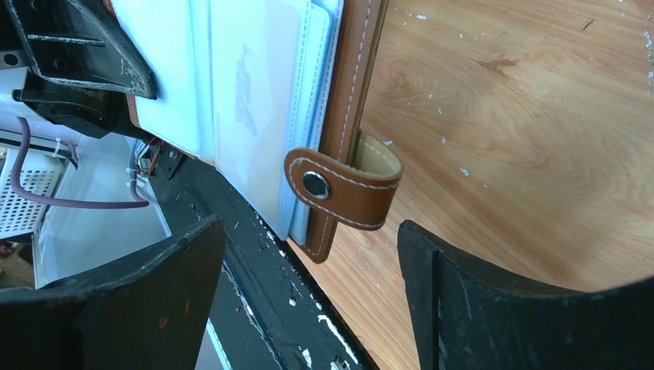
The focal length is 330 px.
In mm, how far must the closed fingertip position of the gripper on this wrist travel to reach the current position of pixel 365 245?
107

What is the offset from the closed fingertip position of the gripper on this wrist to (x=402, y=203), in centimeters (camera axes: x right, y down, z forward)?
(6.1, -0.3, 8.5)

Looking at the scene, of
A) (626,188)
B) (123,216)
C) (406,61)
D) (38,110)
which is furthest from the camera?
(123,216)

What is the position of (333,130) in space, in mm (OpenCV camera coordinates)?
(3, -16, 100)

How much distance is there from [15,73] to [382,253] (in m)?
0.40

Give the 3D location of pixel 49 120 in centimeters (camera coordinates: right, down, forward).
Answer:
(-31.2, -7.1, 37.3)

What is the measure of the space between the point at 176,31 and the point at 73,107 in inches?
11.95

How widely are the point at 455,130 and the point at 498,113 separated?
0.089ft

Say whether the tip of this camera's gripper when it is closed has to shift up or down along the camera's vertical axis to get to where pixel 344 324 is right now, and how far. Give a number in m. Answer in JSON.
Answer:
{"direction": "down", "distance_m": 0.088}

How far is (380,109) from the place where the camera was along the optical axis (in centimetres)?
25.8

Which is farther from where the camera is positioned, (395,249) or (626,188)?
(395,249)

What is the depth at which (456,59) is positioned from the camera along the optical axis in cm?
22.6

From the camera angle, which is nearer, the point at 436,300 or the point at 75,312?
the point at 75,312

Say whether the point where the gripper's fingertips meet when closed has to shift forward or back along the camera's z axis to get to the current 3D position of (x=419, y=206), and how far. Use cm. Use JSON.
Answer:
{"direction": "forward", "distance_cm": 7.6}

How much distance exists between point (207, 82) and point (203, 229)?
6.4cm

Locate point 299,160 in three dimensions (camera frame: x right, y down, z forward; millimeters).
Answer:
(-7, -6, 96)

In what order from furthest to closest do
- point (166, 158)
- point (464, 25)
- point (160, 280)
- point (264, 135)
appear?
point (166, 158), point (464, 25), point (264, 135), point (160, 280)

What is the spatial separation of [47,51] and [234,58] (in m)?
0.14

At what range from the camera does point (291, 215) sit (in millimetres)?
126

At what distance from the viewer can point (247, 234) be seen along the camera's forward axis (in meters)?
0.33

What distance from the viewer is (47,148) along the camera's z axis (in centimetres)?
69.7

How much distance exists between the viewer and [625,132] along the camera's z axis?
166 mm

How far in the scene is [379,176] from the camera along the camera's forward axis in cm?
8.9

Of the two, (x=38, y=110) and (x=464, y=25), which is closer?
(x=464, y=25)

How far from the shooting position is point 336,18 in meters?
0.09

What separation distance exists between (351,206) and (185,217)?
34.9 cm

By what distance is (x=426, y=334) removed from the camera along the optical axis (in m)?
0.10
